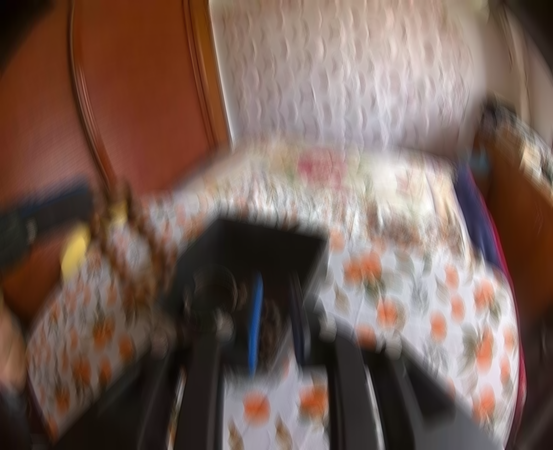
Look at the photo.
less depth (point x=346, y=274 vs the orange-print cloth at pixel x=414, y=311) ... The orange-print cloth at pixel x=414, y=311.
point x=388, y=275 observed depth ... 0.207 m.
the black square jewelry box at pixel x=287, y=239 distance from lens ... 0.207 m.
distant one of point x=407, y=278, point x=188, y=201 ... Point x=188, y=201.
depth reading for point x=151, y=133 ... 0.811 m.
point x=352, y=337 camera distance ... 0.071 m.
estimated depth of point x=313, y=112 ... 1.705 m.
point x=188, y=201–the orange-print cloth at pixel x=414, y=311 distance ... 0.518 m.
